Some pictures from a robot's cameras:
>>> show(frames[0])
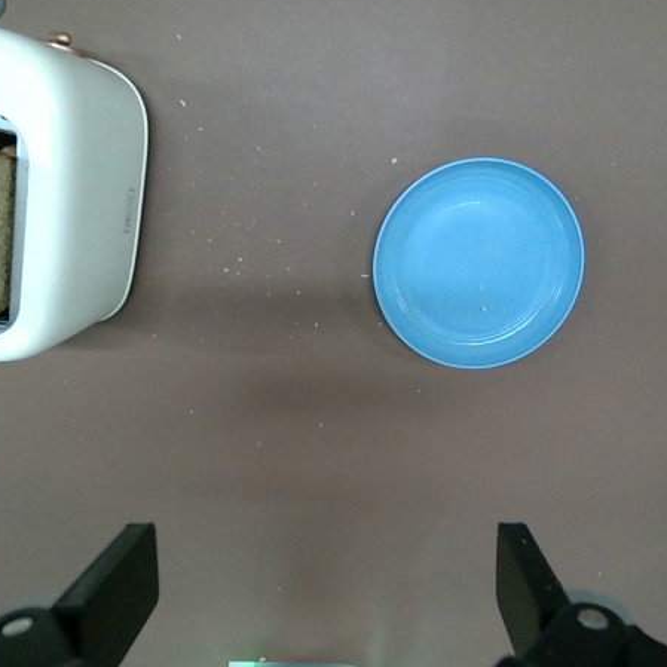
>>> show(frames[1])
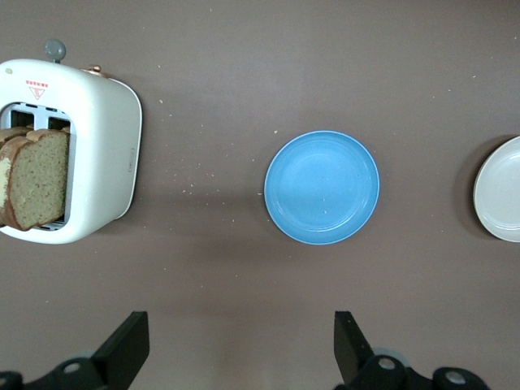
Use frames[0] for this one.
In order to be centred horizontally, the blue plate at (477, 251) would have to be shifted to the left.
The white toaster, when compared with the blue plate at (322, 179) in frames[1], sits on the left.
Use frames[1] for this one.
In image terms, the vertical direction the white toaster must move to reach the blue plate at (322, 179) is down.
